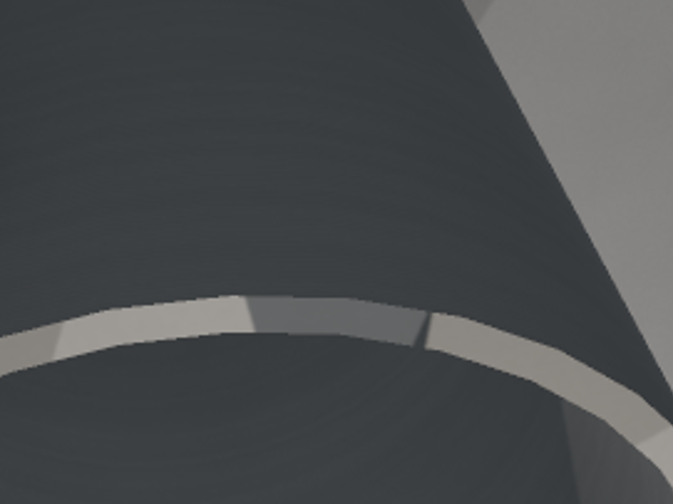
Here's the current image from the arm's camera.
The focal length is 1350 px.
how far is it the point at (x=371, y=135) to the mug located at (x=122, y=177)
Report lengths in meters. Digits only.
0.021
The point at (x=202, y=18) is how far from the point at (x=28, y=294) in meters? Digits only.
0.037
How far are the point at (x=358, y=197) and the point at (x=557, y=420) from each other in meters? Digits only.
0.062
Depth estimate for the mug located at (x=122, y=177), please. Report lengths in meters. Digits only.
0.096
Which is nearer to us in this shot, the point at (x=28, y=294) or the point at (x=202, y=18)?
point at (x=28, y=294)
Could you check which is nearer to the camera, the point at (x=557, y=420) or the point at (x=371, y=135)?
point at (x=371, y=135)
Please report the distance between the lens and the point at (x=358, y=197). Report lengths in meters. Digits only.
0.097
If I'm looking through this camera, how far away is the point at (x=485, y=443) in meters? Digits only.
0.165
